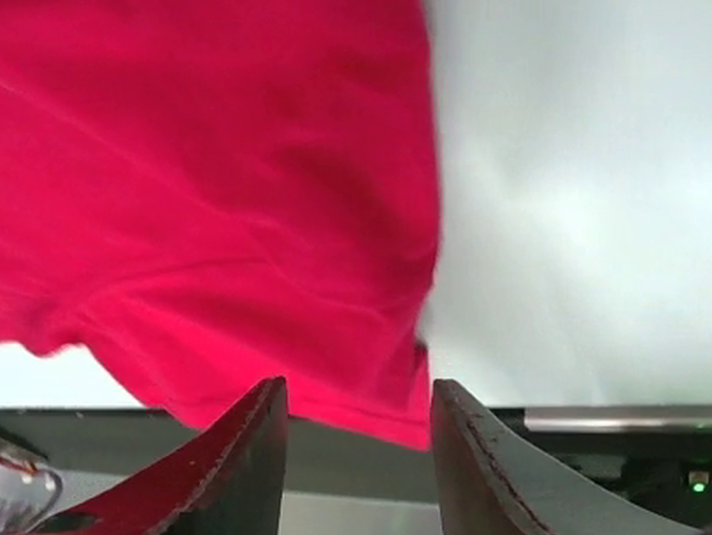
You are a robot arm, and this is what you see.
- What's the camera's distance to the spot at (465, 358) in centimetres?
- About 27.9 cm
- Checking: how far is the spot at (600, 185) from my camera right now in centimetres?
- About 18.6 cm
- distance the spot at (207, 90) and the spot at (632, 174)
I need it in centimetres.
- About 11.2 cm
